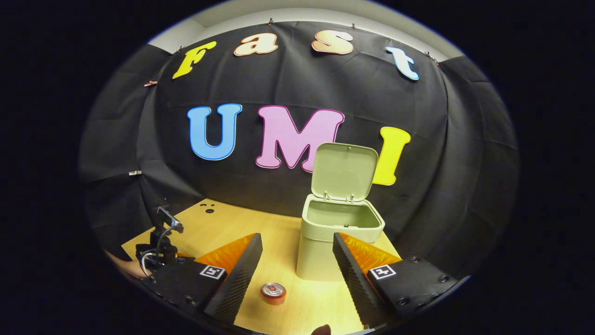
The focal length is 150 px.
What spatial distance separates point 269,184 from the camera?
720mm

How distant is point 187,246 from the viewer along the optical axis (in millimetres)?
419

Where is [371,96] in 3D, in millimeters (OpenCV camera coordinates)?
(312, -366, 498)

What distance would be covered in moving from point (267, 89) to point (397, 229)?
113.6 centimetres

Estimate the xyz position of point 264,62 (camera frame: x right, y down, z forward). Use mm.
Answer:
(-150, -561, 482)

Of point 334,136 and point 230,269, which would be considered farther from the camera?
point 334,136

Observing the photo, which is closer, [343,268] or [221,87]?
[343,268]

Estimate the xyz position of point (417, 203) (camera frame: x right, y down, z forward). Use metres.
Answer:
(0.695, 0.209, 0.639)

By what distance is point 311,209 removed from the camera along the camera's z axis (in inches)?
19.69

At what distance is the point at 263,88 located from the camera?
1.753 ft

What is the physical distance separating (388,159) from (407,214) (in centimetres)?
44.0

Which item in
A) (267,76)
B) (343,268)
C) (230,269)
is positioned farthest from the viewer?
(267,76)

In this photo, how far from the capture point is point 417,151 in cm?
54.3

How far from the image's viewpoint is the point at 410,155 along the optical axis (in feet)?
1.83

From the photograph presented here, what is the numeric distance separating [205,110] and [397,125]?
897mm

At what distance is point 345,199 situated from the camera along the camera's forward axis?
1.566ft

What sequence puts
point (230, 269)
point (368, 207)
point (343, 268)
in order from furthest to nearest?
point (368, 207) > point (343, 268) > point (230, 269)

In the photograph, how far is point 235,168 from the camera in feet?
2.29

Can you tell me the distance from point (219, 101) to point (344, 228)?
748 mm

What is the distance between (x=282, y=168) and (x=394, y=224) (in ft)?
2.53

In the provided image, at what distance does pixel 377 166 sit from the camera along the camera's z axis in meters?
0.60

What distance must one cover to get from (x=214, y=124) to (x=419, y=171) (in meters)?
1.06

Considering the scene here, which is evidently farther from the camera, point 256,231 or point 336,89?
point 256,231
